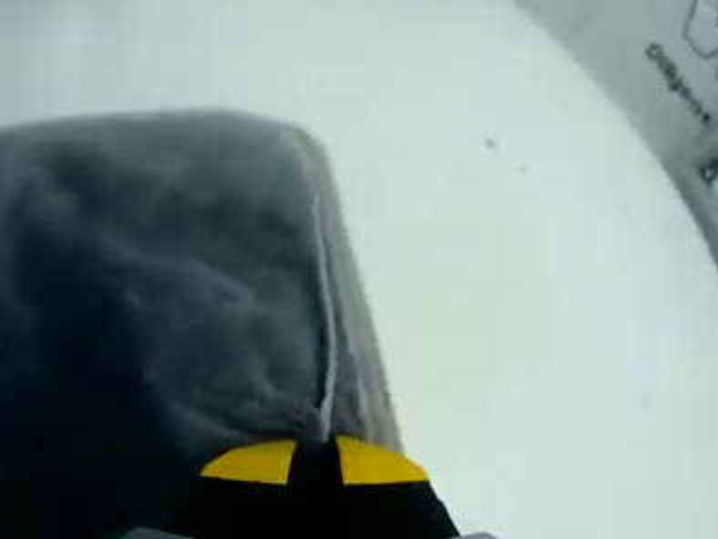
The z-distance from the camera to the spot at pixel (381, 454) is 0.10 metres.
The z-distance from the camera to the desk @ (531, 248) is 0.23 metres.
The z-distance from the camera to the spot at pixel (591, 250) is 0.27 metres.
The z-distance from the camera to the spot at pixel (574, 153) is 0.35 metres.
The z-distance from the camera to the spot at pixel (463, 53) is 0.35 metres.
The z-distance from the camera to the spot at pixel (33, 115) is 0.14 metres.
